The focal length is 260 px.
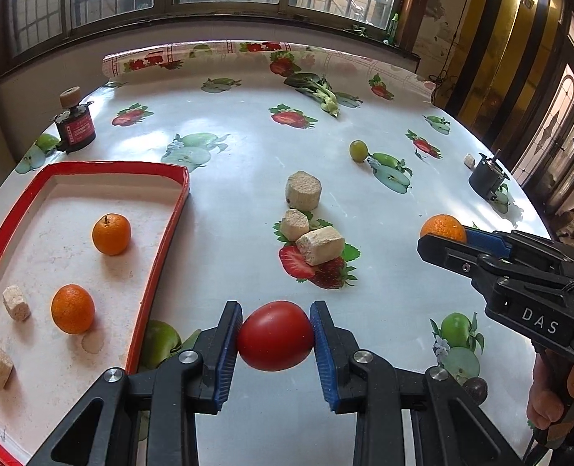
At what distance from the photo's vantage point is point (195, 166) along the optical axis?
0.273 metres

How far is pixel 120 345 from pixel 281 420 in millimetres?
123

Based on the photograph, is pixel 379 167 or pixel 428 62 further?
pixel 428 62

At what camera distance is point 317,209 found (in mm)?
259

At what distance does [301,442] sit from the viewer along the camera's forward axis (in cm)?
12.5

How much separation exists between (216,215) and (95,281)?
125mm

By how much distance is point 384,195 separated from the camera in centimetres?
29.6

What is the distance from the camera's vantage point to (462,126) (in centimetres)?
50.8

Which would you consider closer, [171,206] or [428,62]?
[171,206]

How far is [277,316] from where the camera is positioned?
102 millimetres

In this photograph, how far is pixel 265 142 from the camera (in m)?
0.323

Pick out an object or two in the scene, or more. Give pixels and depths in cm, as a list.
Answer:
- red tray [164, 235]: 17.3 cm
- worktop [237, 186]: 26.1 cm
- green fruit [358, 151]: 31.7 cm

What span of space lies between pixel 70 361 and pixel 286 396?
0.529 ft

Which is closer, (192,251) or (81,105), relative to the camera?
(192,251)

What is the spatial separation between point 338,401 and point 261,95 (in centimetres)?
48.8

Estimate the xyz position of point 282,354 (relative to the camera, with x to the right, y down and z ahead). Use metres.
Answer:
(-0.002, 0.049, 0.096)

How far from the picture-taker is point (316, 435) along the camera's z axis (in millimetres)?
130

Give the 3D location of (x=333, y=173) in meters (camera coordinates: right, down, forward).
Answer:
(0.057, -0.073, 0.303)
